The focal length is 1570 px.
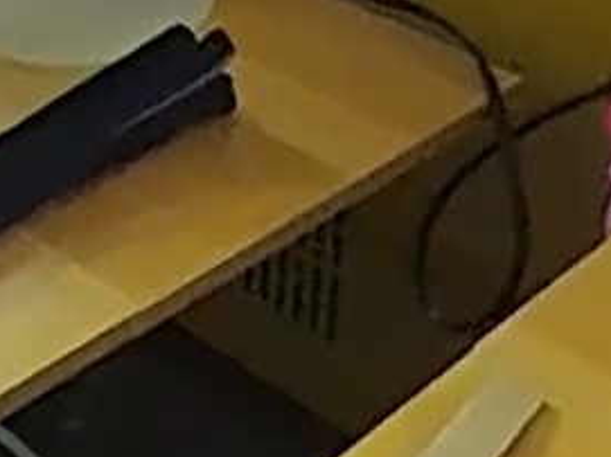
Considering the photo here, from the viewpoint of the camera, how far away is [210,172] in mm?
869

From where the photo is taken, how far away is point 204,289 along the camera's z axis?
781 mm

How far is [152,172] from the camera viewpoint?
85.9cm

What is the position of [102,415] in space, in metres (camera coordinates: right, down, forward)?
(-0.173, 0.160, 1.344)

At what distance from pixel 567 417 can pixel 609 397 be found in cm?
2.1

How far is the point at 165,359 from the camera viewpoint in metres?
1.343

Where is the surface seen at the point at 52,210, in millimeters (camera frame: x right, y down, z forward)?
(-133, -9, 823)

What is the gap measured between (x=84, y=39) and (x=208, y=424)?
47.4 cm

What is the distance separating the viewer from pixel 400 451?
595mm

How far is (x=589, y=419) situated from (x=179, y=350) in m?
0.754

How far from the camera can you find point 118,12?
100.5 centimetres

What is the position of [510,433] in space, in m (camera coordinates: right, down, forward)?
(0.075, 0.076, 0.610)

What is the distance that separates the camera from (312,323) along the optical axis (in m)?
1.351

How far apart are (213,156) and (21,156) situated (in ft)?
0.366

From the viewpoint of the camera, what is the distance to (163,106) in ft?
2.857

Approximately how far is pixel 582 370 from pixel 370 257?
709 millimetres

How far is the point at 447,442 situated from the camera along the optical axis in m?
0.601

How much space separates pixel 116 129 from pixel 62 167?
1.59 inches
